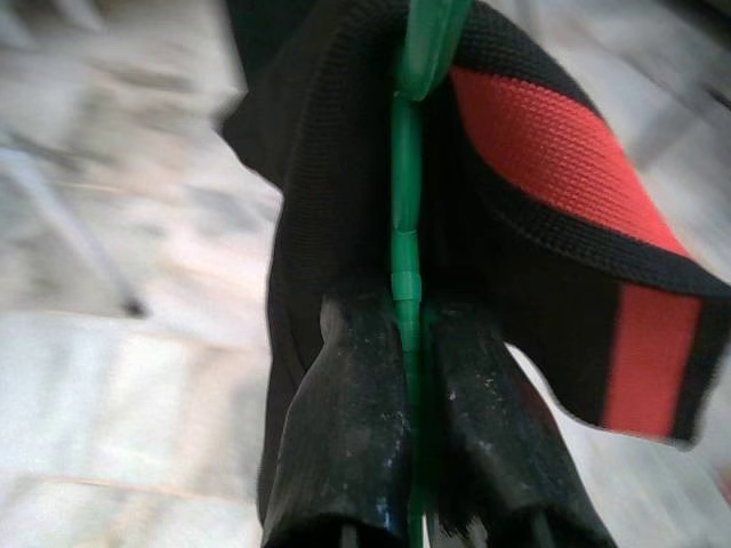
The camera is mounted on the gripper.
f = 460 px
(1) Estimate depth: the surface at (122,296). Measure in cm.
Solution: 84.4 centimeters
(2) So how far away from us is the surface at (91,333) in this picture? Measure in cm.
Solution: 85.0 centimeters
(3) Depth of the surface at (106,280) from the viewer? Measure in cm.
Solution: 81.9 centimeters
(4) Depth-wise, which is further back, the surface at (555,186) or the surface at (98,296)?
Solution: The surface at (98,296)
(5) Which would the camera see as farther away: the surface at (142,322) or the surface at (580,139)?
Solution: The surface at (142,322)
